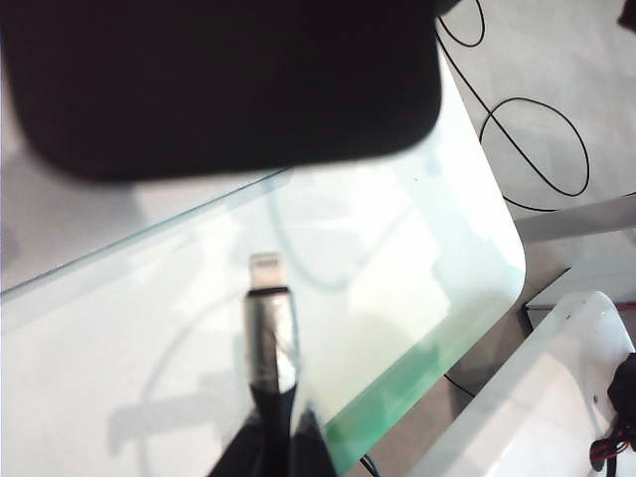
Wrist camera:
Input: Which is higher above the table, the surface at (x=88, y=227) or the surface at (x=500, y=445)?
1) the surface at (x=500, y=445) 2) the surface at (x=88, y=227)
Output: 1) the surface at (x=500, y=445)
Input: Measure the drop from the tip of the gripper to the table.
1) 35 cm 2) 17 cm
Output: 2) 17 cm
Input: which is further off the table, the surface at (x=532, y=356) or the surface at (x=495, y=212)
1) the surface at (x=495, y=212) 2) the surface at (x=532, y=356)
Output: 2) the surface at (x=532, y=356)
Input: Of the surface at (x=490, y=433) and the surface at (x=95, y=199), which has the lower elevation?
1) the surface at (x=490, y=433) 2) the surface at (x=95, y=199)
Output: 2) the surface at (x=95, y=199)
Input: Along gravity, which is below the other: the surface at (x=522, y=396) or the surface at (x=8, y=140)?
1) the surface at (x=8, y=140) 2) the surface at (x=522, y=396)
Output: 1) the surface at (x=8, y=140)
